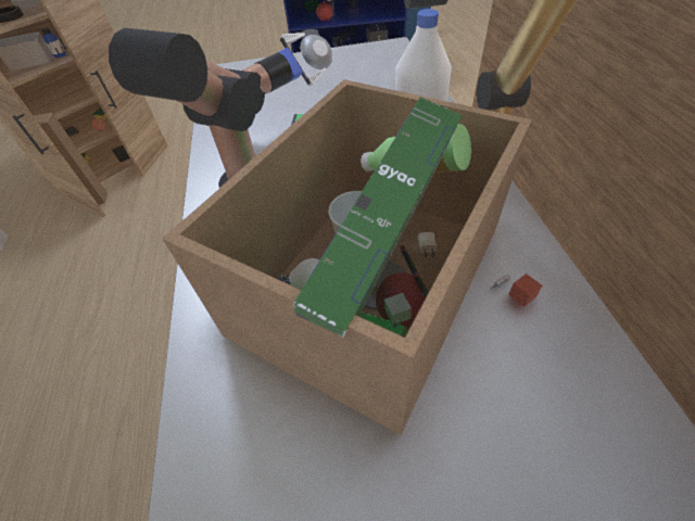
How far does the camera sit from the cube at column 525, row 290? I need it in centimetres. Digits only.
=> 58.6
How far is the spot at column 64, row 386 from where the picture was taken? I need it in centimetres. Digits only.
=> 125.6
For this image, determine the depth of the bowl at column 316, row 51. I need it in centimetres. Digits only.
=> 93.3
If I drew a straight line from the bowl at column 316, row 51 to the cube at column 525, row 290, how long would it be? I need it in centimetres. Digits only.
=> 72.8
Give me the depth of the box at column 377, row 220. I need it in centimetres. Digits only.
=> 38.9
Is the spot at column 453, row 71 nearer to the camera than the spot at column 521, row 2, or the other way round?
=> spot at column 521, row 2
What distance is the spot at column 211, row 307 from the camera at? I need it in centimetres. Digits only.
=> 52.5
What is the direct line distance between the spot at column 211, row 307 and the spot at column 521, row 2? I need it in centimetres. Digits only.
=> 119.4
